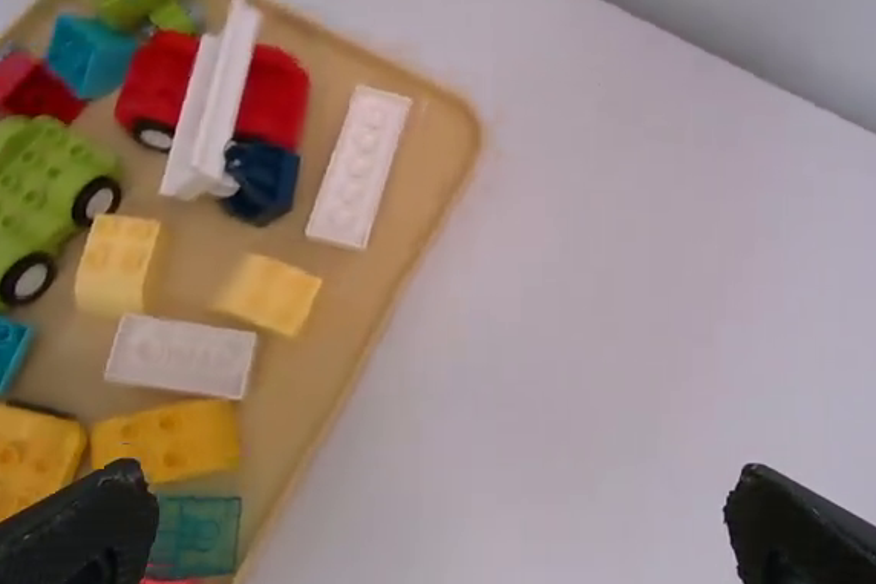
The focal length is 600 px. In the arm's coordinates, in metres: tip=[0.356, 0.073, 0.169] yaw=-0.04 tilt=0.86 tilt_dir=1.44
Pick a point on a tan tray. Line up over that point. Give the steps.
Tan tray: pixel (305, 376)
Where the gripper would land: (395, 518)
Offset right in the image ≈ -0.047 m
Offset up in the image ≈ 0.066 m
Image right, in the arm's axes = (cos(yaw), sin(yaw)) = (cos(-0.04), sin(-0.04)) = (0.999, -0.040)
Image up, in the arm's axes = (-sin(yaw), cos(yaw)) = (0.040, 0.999)
Move = offset right × image right + offset up × image up = -0.047 × (0.999, -0.040) + 0.066 × (0.040, 0.999) = (-0.044, 0.068) m
New position = tip + move = (0.356, 0.073) + (-0.044, 0.068) = (0.312, 0.141) m
Length of the move = √((-0.044)² + 0.068²) = 0.081 m
Lined up to begin with (within 0.02 m)? 0.081 ≥ 0.02, so no
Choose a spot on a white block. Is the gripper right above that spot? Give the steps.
White block: pixel (346, 207)
Where the gripper would land: (395, 518)
Offset right in the image ≈ -0.030 m
Offset up in the image ≈ 0.154 m
Image right, in the arm's axes = (cos(yaw), sin(yaw)) = (cos(-0.04), sin(-0.04)) = (0.999, -0.040)
Image up, in the arm's axes = (-sin(yaw), cos(yaw)) = (0.040, 0.999)
Move = offset right × image right + offset up × image up = -0.030 × (0.999, -0.040) + 0.154 × (0.040, 0.999) = (-0.024, 0.155) m
New position = tip + move = (0.356, 0.073) + (-0.024, 0.155) = (0.332, 0.228) m
Length of the move = √((-0.024)² + 0.155²) = 0.157 m
Lined up (within 0.02 m)? 0.157 ≥ 0.02, so no
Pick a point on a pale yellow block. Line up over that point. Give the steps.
Pale yellow block: pixel (271, 295)
Where the gripper would land: (395, 518)
Offset right in the image ≈ -0.063 m
Offset up in the image ≈ 0.100 m
Image right, in the arm's axes = (cos(yaw), sin(yaw)) = (cos(-0.04), sin(-0.04)) = (0.999, -0.040)
Image up, in the arm's axes = (-sin(yaw), cos(yaw)) = (0.040, 0.999)
Move = offset right × image right + offset up × image up = -0.063 × (0.999, -0.040) + 0.100 × (0.040, 0.999) = (-0.059, 0.102) m
New position = tip + move = (0.356, 0.073) + (-0.059, 0.102) = (0.297, 0.175) m
Length of the move = √((-0.059)² + 0.102²) = 0.118 m
Lined up to begin with (within 0.02 m)? 0.118 ≥ 0.02, so no
